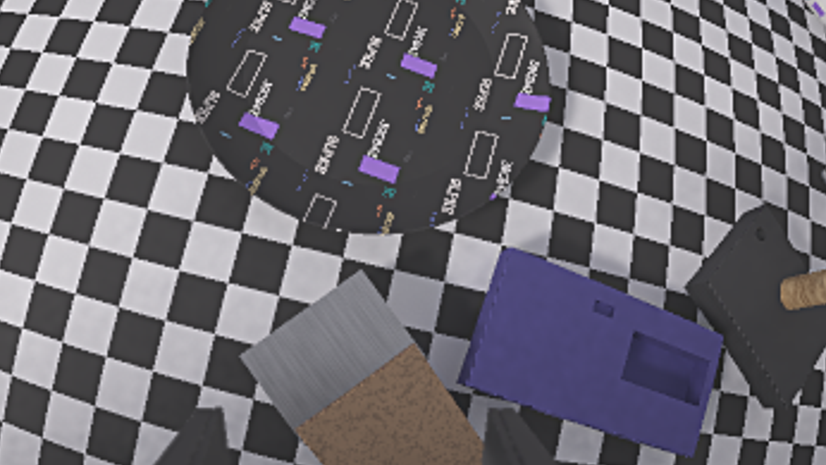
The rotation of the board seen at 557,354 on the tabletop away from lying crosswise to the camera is 19°.
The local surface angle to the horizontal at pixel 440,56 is 0°.
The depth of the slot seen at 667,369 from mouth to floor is 0.015m.
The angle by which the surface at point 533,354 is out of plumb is 90°.
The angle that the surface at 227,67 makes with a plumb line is 69°.
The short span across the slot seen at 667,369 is 0.027m.
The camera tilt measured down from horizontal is 74°.
